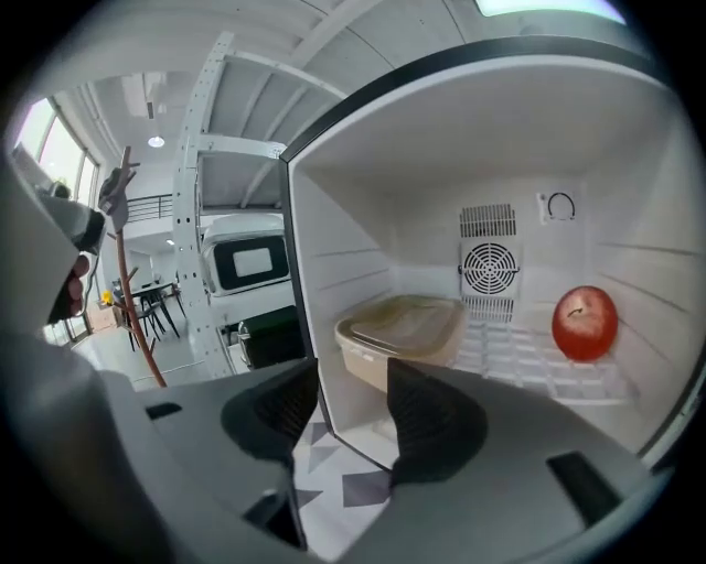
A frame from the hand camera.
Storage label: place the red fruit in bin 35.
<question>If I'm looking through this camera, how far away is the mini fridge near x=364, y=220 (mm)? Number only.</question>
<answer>254</answer>
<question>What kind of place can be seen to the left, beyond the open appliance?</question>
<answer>A bright indoor room with large windows</answer>
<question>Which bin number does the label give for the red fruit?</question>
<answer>Bin 35</answer>
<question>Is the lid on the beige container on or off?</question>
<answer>On</answer>
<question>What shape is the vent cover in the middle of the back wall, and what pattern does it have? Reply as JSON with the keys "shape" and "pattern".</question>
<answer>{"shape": "round", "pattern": "concentric rings of slots"}</answer>
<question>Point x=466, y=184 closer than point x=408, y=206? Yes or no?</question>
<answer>Yes.</answer>
